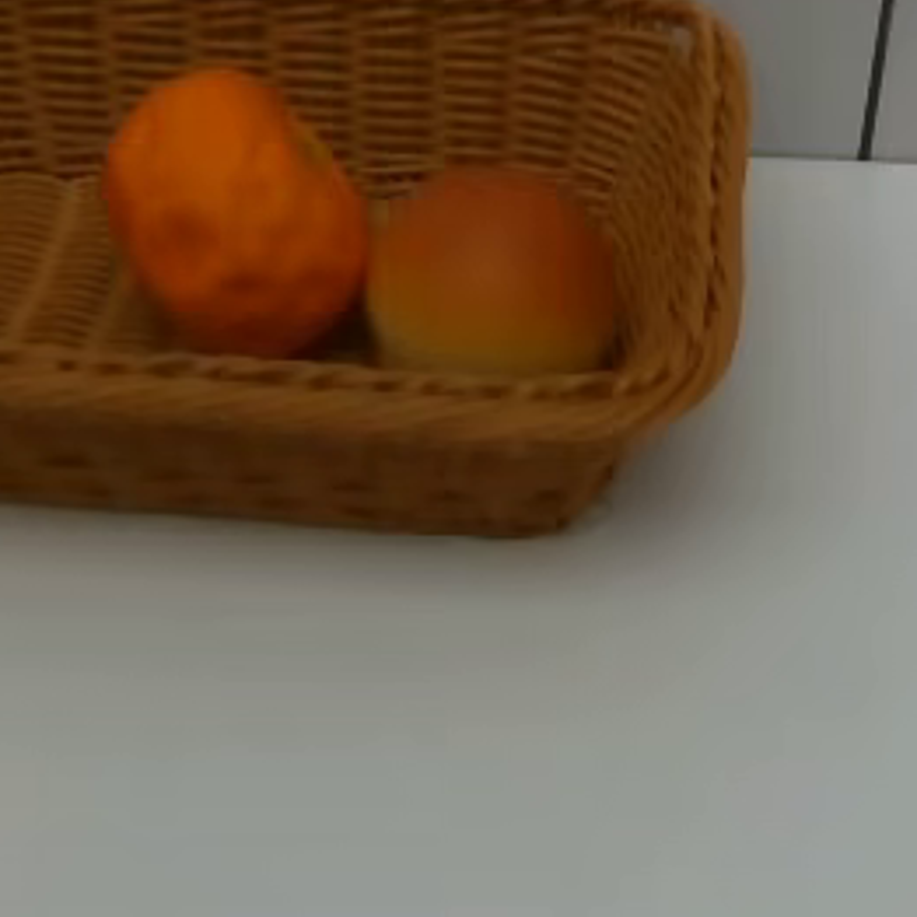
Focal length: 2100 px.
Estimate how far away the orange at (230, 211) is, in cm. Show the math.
Physical size ≈ 7.3 cm
Opposite edges: (143, 103), (325, 330)
Apparent size = √((325 - 143)² + (330 - 103)²) = 291 px
Distance = focal length × physical size / apparent size = 2100 × 7.3 / 291 = 52.7 cm
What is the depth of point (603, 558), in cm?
54.1
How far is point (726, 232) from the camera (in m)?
0.52
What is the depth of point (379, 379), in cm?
48.3
